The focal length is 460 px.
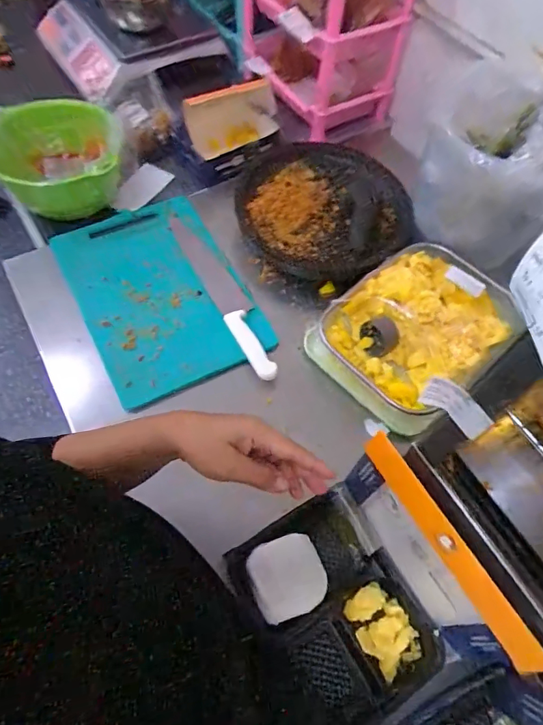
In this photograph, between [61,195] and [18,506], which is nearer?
[18,506]

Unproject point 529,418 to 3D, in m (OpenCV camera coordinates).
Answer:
(0.235, 0.051, 0.422)

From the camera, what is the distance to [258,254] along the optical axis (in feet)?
2.554

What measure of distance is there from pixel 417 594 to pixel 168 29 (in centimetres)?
109.3

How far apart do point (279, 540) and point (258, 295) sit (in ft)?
1.302

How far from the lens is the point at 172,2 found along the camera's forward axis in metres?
0.974

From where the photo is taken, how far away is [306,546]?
547 mm

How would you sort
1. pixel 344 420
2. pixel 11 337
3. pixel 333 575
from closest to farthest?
pixel 333 575 < pixel 344 420 < pixel 11 337

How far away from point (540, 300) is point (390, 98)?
3.251 ft

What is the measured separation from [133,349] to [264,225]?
0.305m

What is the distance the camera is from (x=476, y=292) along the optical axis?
714mm

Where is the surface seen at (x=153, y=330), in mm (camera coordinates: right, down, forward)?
(-176, -48, 694)

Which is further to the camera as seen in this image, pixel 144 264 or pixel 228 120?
pixel 228 120

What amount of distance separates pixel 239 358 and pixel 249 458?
323mm

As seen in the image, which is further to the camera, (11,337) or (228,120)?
(228,120)

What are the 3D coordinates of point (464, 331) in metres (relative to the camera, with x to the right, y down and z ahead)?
(0.279, -0.045, 0.670)

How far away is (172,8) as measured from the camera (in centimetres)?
98.5

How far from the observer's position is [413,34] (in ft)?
3.011

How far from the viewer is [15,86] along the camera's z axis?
1142 mm

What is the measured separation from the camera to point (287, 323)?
75.1 cm

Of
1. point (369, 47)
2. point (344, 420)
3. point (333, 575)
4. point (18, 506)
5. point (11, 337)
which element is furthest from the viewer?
point (369, 47)

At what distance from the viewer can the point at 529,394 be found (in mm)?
417

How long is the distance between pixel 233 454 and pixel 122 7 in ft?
3.184
